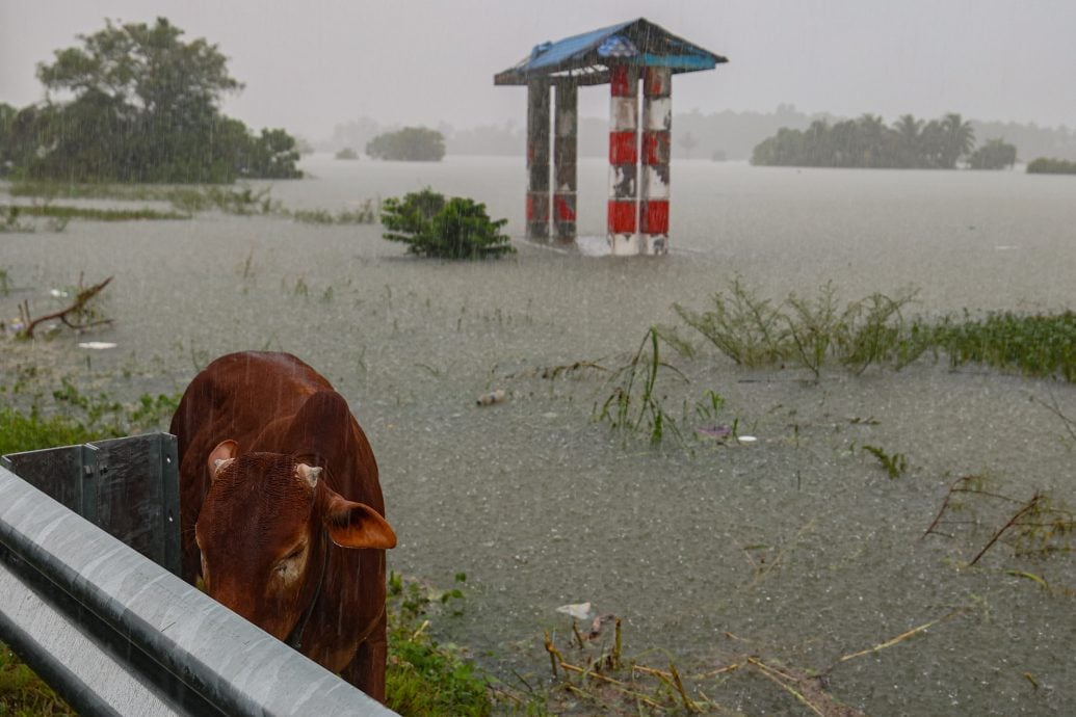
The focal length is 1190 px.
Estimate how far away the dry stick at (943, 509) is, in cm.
502.7
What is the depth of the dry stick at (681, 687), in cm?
351.1
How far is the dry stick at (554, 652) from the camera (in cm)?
371.5
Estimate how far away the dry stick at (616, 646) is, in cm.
373.4
